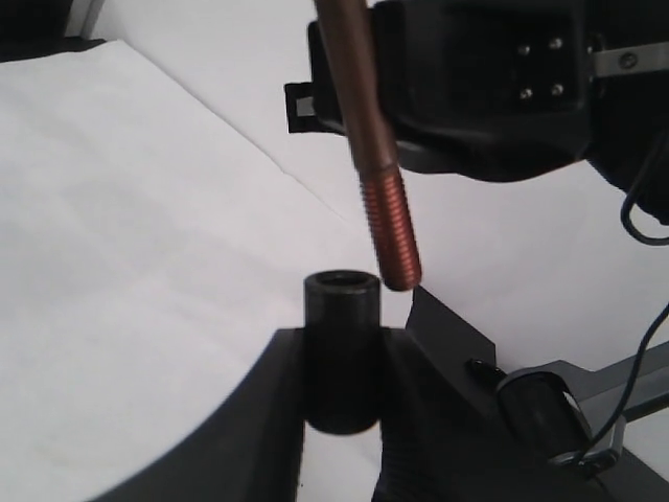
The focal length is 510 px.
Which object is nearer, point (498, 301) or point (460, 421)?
point (460, 421)

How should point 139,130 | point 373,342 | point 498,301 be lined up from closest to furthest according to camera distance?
point 373,342, point 139,130, point 498,301

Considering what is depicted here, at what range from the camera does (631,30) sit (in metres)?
0.144

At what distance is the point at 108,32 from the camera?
810 mm

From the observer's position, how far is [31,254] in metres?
0.456

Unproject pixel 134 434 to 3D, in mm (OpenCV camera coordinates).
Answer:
(-153, 157, 397)

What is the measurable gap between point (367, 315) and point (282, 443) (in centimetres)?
3.6

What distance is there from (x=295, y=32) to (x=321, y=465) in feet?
1.809

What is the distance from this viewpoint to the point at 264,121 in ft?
2.619

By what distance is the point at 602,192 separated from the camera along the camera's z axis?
69.6 centimetres

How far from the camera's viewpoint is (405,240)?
10.4cm

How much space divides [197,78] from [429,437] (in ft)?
2.641

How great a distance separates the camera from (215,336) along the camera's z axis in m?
0.509

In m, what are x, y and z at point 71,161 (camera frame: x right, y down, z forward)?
(-0.287, -0.073, 0.567)

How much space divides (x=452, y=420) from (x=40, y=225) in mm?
499

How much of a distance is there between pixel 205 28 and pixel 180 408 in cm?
55.4

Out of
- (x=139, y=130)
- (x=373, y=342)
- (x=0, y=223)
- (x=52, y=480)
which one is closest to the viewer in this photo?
(x=373, y=342)

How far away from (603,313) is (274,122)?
0.567 m

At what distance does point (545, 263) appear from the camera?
76.1cm

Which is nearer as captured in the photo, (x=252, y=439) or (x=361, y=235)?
(x=252, y=439)

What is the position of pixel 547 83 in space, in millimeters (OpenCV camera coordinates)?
(55, -37, 134)

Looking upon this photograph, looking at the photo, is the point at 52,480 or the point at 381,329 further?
the point at 52,480

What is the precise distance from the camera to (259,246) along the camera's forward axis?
65.5 centimetres
